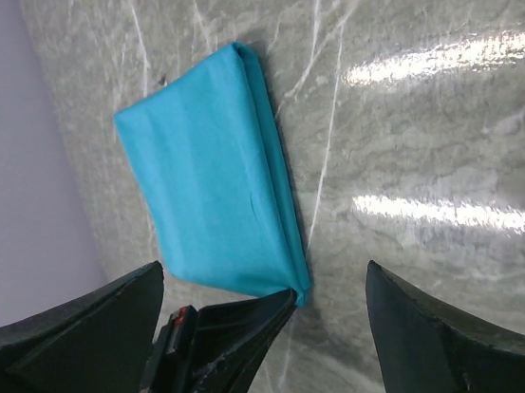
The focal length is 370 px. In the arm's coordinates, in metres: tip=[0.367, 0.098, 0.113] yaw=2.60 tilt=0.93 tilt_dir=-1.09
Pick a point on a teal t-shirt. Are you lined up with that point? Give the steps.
Teal t-shirt: pixel (207, 180)
Where the gripper would land, going straight down: (404, 207)
Gap right in the picture ≈ -0.172 m
Gap up in the picture ≈ -0.023 m (measured parallel to the ground, though from here the point appears above the landing spot)
Picture right, in the arm's axes = (cos(yaw), sin(yaw)) = (cos(2.60), sin(2.60)) = (-0.857, 0.516)
Picture up, in the arm's axes = (-sin(yaw), cos(yaw)) = (-0.516, -0.857)
Move = gap right * picture right + gap up * picture up = -0.172 * (-0.857, 0.516) + (-0.023) * (-0.516, -0.857) = (0.159, -0.069) m
Goal = tip + move = (0.367, 0.098) + (0.159, -0.069) = (0.526, 0.029) m
Length of the move = sqrt(0.159^2 + (-0.069)^2) = 0.173 m
Lined up (within 0.02 m)? 0.173 >= 0.02, so no
